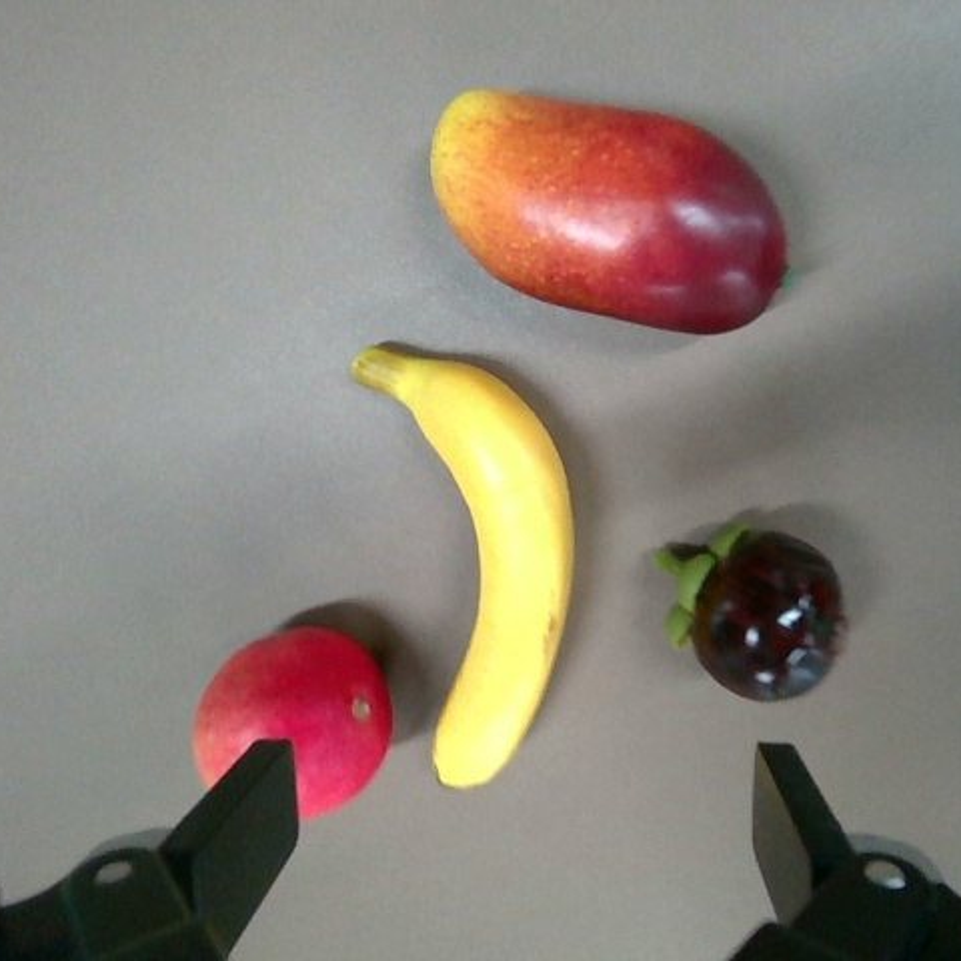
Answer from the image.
Pushing the pinkish-red fruit at (293,717) away from the mango: left or right, camera view?
Answer: left
A caption banner slides in from one edge of the photo. From which edge, top or bottom, must it come to cover the mangosteen before the mango?
Answer: bottom
Setting something down next to the mangosteen but not between the mangosteen and the pinkish-red fruit at (293,717), which side of the mangosteen should it go, left or right?
Answer: right
Suppose a caption reads 'the mangosteen appears on the right side of the mango'. Is the caption in error?
Answer: no
